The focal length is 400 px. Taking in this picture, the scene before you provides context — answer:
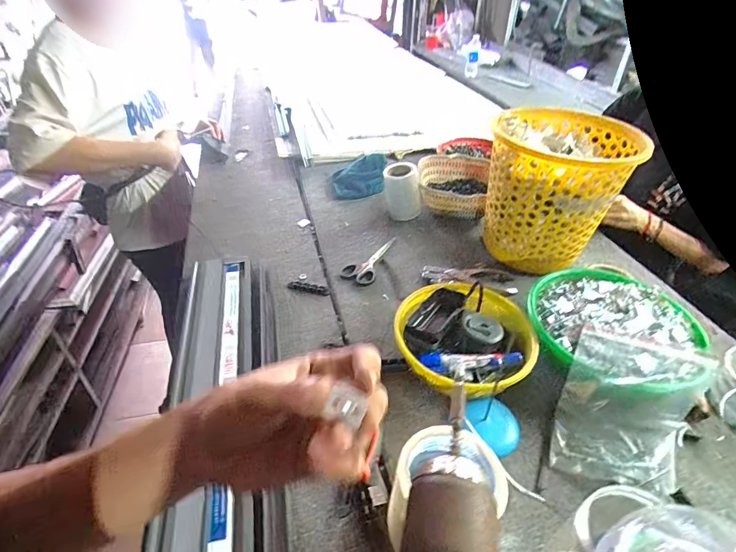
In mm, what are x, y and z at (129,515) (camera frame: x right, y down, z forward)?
(-156, 157, 263)

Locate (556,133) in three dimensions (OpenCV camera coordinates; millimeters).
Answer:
(356, -270, 764)

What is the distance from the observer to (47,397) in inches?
51.62

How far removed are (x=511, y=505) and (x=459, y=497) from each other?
0.336m

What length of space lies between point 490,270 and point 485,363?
282mm

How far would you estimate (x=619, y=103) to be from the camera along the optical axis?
3.234 feet

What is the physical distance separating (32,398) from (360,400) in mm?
1552

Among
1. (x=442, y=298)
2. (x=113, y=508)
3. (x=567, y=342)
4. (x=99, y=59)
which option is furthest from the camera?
(x=99, y=59)

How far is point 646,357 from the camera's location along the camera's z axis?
511 millimetres

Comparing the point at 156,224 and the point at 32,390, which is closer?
the point at 156,224

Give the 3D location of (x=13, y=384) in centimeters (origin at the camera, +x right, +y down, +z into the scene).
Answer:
(-111.3, 34.0, 126.3)

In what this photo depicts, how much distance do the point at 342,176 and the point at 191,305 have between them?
0.500 meters

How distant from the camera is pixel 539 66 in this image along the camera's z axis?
7.545 ft

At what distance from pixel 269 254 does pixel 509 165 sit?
480mm

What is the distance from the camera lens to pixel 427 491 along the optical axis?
0.179m

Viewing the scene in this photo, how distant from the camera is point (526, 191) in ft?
2.194

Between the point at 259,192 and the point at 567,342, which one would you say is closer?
the point at 567,342

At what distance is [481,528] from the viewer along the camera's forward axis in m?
0.166

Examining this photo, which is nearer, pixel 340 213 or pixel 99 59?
pixel 99 59

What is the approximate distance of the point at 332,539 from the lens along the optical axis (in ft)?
1.362

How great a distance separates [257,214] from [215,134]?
1.194 feet

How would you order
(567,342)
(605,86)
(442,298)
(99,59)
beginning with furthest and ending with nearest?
1. (605,86)
2. (99,59)
3. (442,298)
4. (567,342)

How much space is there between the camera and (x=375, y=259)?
0.799m
